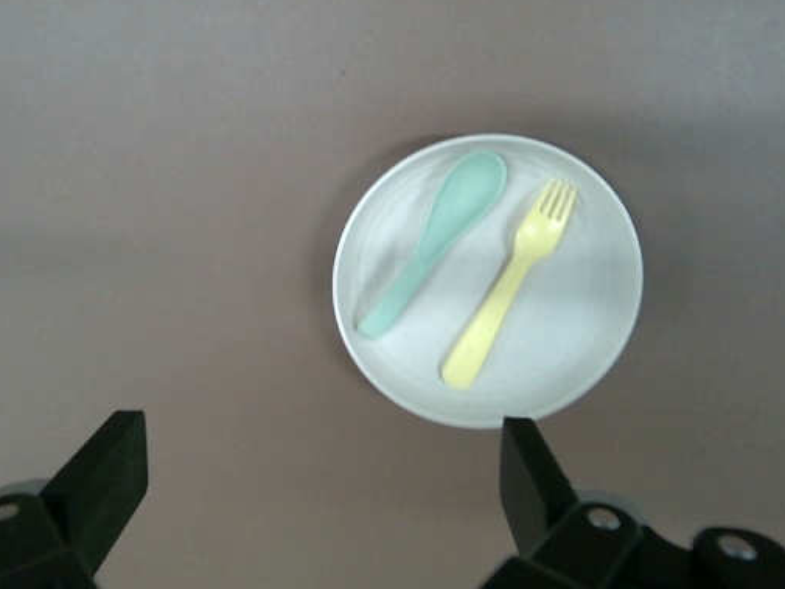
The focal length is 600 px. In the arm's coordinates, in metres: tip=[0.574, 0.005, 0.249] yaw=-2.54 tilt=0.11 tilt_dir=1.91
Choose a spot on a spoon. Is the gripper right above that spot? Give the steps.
Spoon: at (473, 185)
Going straight down, the gripper lands at: (356, 246)
Error right in the image ≈ 0.076 m
Error up in the image ≈ 0.040 m
Image right, in the arm's axes = (cos(yaw), sin(yaw)) = (cos(-2.54), sin(-2.54)) = (-0.824, -0.566)
Image up, in the arm's axes = (-sin(yaw), cos(yaw)) = (0.566, -0.824)
Move = error right * image right + error up * image up = 0.076 * (-0.824, -0.566) + 0.040 * (0.566, -0.824) = (-0.040, -0.076) m
Goal = tip + move = (0.574, 0.005) + (-0.040, -0.076) = (0.534, -0.071) m
Length of the move = sqrt((-0.040)^2 + (-0.076)^2) = 0.086 m
Lined up (within 0.02 m)? 0.086 >= 0.02, so no
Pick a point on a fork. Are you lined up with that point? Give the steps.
Fork: at (538, 232)
Going straight down, the gripper lands at: (356, 246)
Error right in the image ≈ 0.118 m
Error up in the image ≈ 0.009 m
Image right, in the arm's axes = (cos(yaw), sin(yaw)) = (cos(-2.54), sin(-2.54)) = (-0.824, -0.566)
Image up, in the arm's axes = (-sin(yaw), cos(yaw)) = (0.566, -0.824)
Move = error right * image right + error up * image up = 0.118 * (-0.824, -0.566) + 0.009 * (0.566, -0.824) = (-0.092, -0.074) m
Goal = tip + move = (0.574, 0.005) + (-0.092, -0.074) = (0.482, -0.069) m
Length of the move = sqrt((-0.092)^2 + (-0.074)^2) = 0.118 m
Lined up (within 0.02 m)? 0.118 >= 0.02, so no
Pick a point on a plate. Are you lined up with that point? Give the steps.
Plate: at (572, 316)
Going straight down, the gripper lands at: (356, 246)
Error right in the image ≈ 0.147 m
Error up in the image ≈ -0.054 m
Image right, in the arm's axes = (cos(yaw), sin(yaw)) = (cos(-2.54), sin(-2.54)) = (-0.824, -0.566)
Image up, in the arm's axes = (-sin(yaw), cos(yaw)) = (0.566, -0.824)
Move = error right * image right + error up * image up = 0.147 * (-0.824, -0.566) + (-0.054) * (0.566, -0.824) = (-0.152, -0.039) m
Goal = tip + move = (0.574, 0.005) + (-0.152, -0.039) = (0.422, -0.034) m
Length of the move = sqrt((-0.152)^2 + (-0.039)^2) = 0.157 m
Lined up (within 0.02 m)? 0.157 >= 0.02, so no
